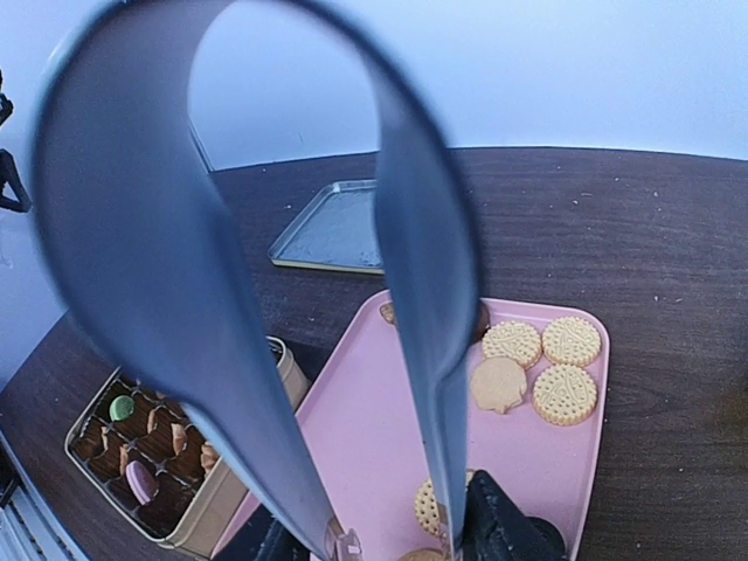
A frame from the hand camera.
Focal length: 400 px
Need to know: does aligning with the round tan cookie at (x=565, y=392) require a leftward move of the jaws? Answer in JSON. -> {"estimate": false}
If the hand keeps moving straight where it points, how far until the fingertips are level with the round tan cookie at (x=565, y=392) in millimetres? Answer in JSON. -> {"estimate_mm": 134}
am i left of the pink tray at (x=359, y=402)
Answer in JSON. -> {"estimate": false}
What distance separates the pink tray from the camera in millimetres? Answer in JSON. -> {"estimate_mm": 303}
